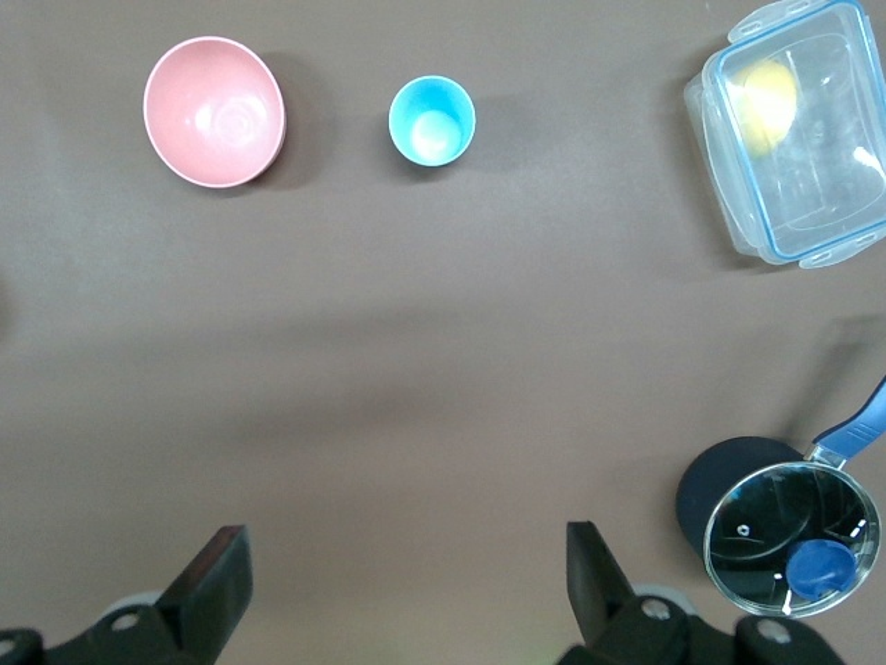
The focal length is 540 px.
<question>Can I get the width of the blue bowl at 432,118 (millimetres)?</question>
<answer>Around 83 mm</answer>
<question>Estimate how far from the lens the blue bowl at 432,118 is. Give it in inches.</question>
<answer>Around 21.4 in</answer>
